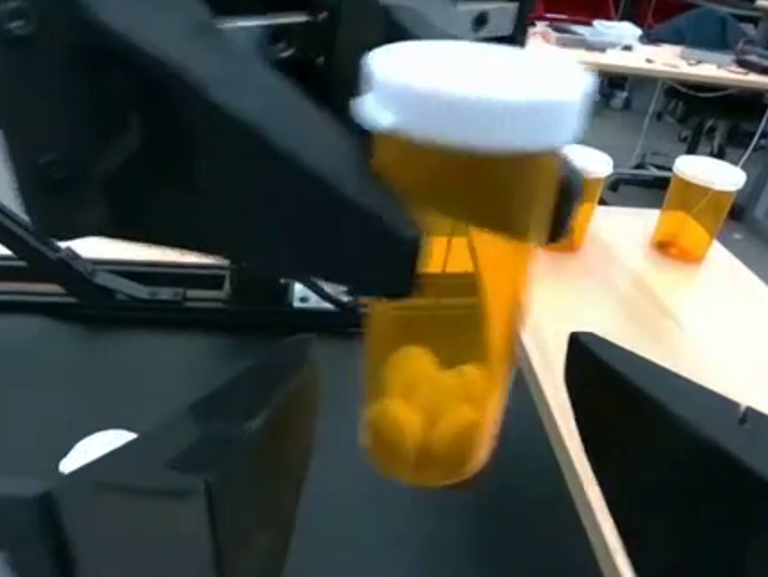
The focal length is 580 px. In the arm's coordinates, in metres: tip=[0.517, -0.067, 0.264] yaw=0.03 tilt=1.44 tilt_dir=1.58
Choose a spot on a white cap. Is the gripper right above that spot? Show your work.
White cap: pixel (464, 96)
Spot straight below the gripper: below the picture
Offset right in the picture ≈ -0.007 m
Offset up in the picture ≈ -0.021 m, after correcting for the viewing angle (in raw pixels, the point is above the landing spot)
Picture right, in the arm's axes = (cos(yaw), sin(yaw)) = (cos(0.03), sin(0.03)) = (1.000, 0.030)
Picture up, in the arm's axes = (-sin(yaw), cos(yaw)) = (-0.030, 1.000)
Move = offset right × picture right + offset up × picture up = -0.007 × (1.000, 0.030) + (-0.021) × (-0.030, 1.000) = (-0.006, -0.021) m
Target = tip + move = (0.517, -0.067) + (-0.006, -0.021) = (0.511, -0.088) m
Length of the move = √((-0.006)² + (-0.021)²) = 0.022 m
Lined up (within 0.02 m)? 0.022 ≥ 0.02, so no
